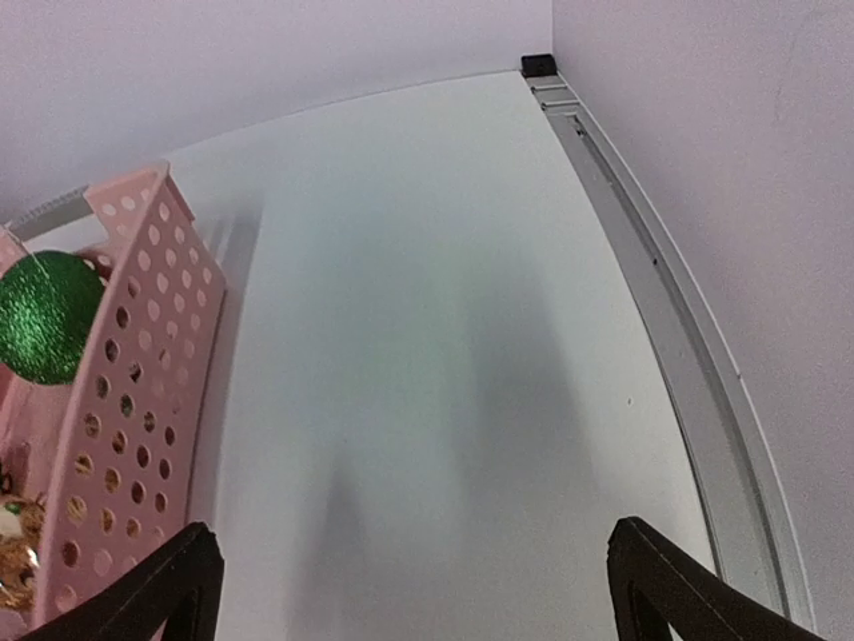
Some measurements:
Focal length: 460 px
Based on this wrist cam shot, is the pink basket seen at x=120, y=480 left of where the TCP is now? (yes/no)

Yes.

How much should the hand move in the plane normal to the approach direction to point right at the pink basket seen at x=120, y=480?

Move 10.8 centimeters left and 2.6 centimeters down.

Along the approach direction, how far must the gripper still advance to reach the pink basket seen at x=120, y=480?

3.8 centimeters more.

